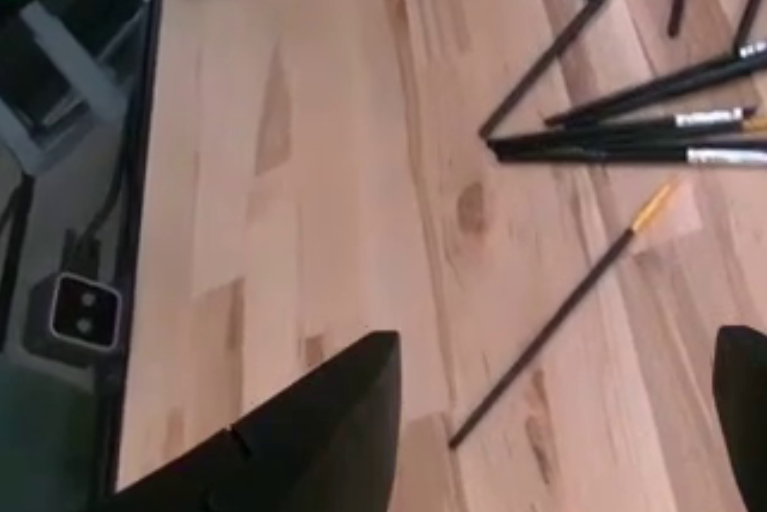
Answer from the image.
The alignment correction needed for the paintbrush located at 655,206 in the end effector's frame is 6.1 centimeters right and 6.4 centimeters down.
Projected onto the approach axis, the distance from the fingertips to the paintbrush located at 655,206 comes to 24.3 centimeters.
